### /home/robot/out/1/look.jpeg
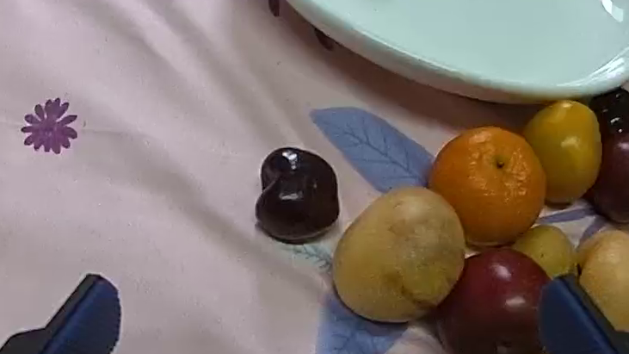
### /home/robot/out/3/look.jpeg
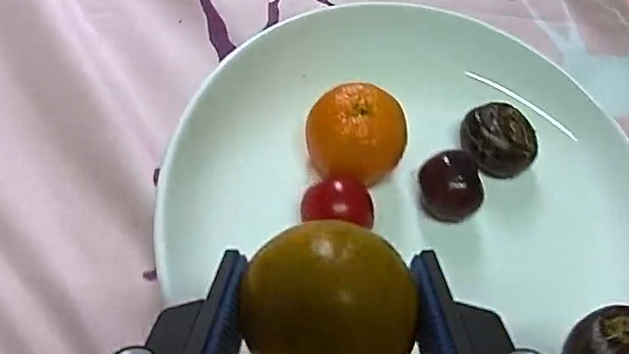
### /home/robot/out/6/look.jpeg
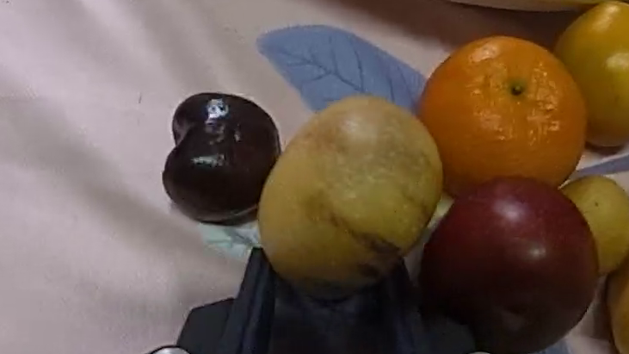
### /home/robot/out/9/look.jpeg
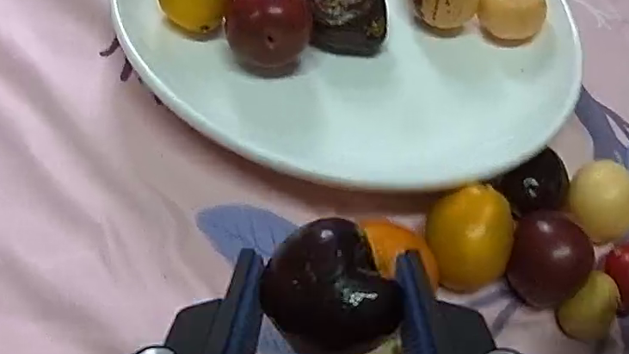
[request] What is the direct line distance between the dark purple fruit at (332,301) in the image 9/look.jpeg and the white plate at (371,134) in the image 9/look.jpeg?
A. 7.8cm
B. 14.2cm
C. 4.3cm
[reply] B. 14.2cm
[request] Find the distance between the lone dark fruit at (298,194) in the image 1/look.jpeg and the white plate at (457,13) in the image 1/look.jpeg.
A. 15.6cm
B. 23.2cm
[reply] A. 15.6cm
